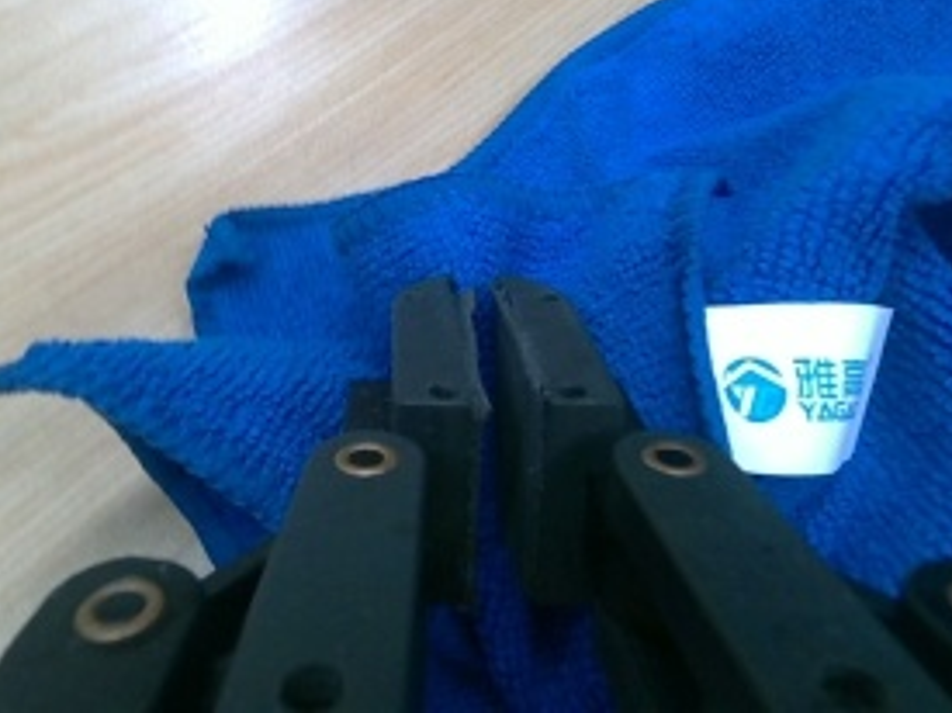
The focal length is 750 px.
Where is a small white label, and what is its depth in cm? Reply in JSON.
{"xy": [794, 351], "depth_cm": 10.7}
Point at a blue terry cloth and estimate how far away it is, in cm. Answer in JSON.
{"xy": [690, 164], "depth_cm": 15.8}
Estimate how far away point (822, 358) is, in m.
0.106
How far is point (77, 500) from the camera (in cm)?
12.9
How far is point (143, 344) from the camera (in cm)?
11.0
